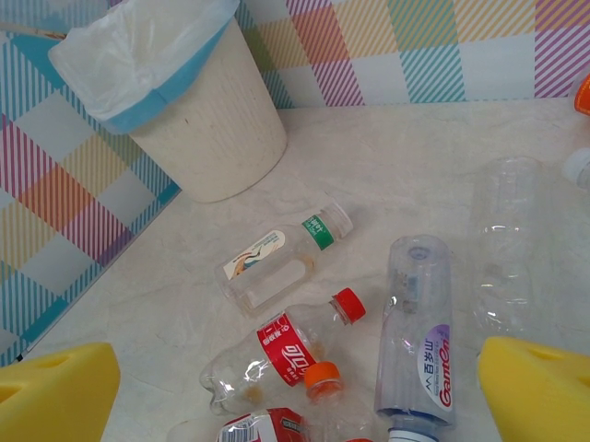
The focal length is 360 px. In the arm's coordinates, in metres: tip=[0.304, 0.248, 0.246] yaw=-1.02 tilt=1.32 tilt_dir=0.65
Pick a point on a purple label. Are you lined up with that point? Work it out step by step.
Purple label: pixel (437, 366)
Spot straight below the gripper: below the picture
Gap right in the picture ≈ 0.030 m
Gap up in the picture ≈ 0.072 m
Picture right, in the arm's axes = (cos(yaw), sin(yaw)) = (cos(-1.02), sin(-1.02)) = (0.523, -0.852)
Picture up, in the arm's axes = (-sin(yaw), cos(yaw)) = (0.852, 0.523)
Move = gap right × picture right + gap up × picture up = 0.030 × (0.523, -0.852) + 0.072 × (0.852, 0.523) = (0.077, 0.012) m
Goal = tip + move = (0.304, 0.248) + (0.077, 0.012) = (0.381, 0.260) m
Distance to move = √(0.077² + 0.012²) = 0.078 m
Lined up (within 0.02 m)? 0.078 ≥ 0.02, so no
